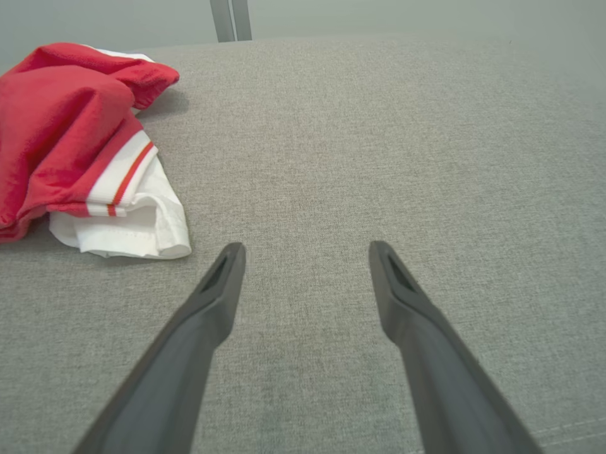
> which of the point at (375, 338) and the point at (423, 331) does the camera see from farther away
My answer is the point at (375, 338).
> which of the point at (308, 106) and the point at (503, 359) does the camera see from farther away
My answer is the point at (308, 106).
> which of the point at (184, 416) and the point at (522, 177) does the camera see from farther away
My answer is the point at (522, 177).
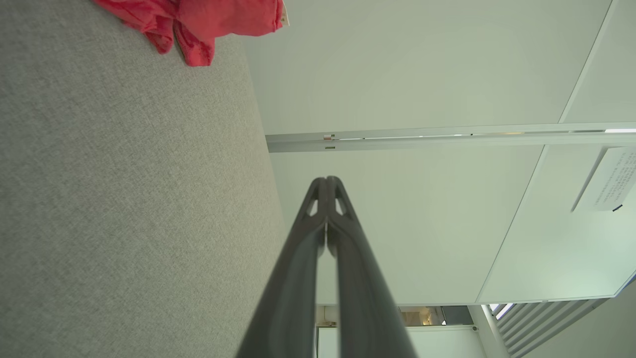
> which of the point at (123, 18) and the point at (195, 54) does the camera see from farther away
My answer is the point at (195, 54).
> which of the point at (371, 221) and the point at (159, 139) does the camera see from farther away
My answer is the point at (371, 221).
> which of the point at (547, 80) and the point at (537, 264) does the camera see from farther away
My answer is the point at (537, 264).
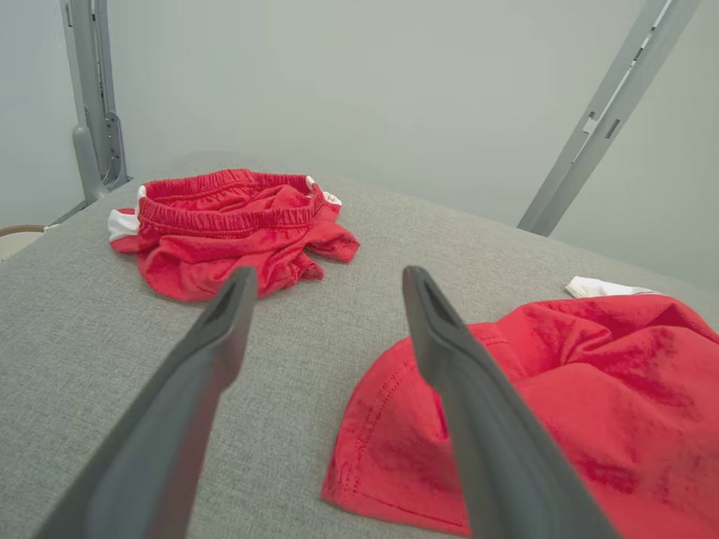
> which of the point at (716, 233) and the point at (302, 19) does the camera see from farther away
My answer is the point at (716, 233).
> which of the point at (253, 36) and the point at (667, 436) does the camera see from farther away
My answer is the point at (253, 36).
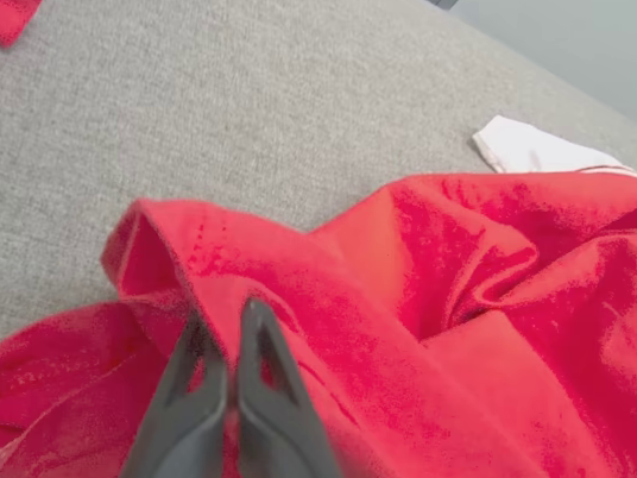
> which of the point at (625, 341) and the point at (426, 119) does the camera see from farther away
My answer is the point at (426, 119).
> which of the point at (592, 108) and the point at (168, 62) does the camera see from farther away
My answer is the point at (592, 108).
